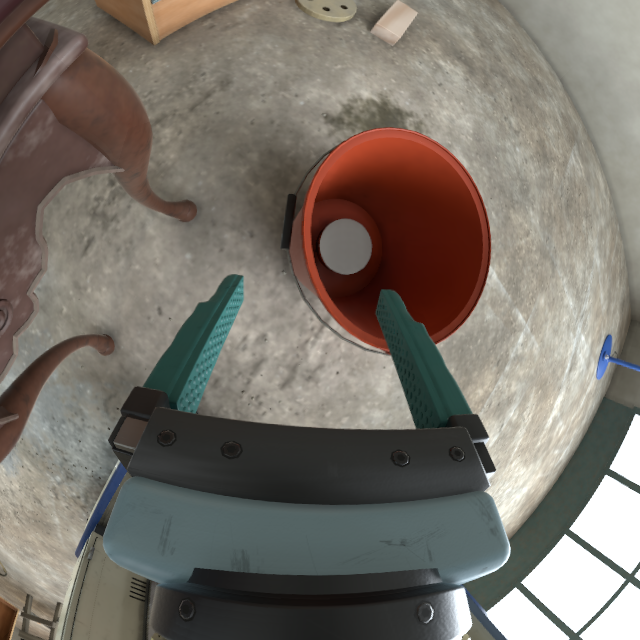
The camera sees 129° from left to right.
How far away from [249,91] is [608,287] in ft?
6.838

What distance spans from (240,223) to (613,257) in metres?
2.162

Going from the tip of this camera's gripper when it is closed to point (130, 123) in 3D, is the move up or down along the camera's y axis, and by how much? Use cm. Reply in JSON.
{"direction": "up", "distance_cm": 10.7}

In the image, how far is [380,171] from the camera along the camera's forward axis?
0.398 meters

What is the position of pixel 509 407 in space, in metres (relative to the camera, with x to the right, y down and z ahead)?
(0.718, 0.332, 0.873)

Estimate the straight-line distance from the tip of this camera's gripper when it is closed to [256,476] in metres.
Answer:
0.127

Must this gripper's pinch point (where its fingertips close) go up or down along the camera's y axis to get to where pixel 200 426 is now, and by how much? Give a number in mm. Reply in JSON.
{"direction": "down", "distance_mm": 39}

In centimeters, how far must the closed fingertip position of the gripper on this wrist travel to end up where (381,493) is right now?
13.0

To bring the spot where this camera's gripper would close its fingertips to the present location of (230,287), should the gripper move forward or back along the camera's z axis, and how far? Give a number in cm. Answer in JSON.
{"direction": "back", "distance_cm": 2.4}

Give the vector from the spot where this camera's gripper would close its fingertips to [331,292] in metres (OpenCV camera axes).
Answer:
(0.028, -0.041, 0.408)

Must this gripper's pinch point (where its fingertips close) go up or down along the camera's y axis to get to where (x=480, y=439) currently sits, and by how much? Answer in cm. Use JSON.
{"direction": "down", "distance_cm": 5.2}

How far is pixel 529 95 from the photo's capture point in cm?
67.0

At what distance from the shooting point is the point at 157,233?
45.5cm

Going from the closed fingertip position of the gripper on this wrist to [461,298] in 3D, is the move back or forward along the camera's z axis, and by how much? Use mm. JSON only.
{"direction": "forward", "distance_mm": 209}

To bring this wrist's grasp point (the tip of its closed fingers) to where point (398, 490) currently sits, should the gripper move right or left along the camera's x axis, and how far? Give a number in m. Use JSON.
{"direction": "right", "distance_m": 0.021}

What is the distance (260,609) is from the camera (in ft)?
0.068

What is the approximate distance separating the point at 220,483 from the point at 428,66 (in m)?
0.959

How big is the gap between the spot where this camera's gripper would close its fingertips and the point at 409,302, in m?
0.328

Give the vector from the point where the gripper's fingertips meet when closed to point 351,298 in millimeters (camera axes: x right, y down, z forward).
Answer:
(68, -28, 397)

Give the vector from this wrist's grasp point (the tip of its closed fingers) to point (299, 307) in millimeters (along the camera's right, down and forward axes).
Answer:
(-36, -10, 398)
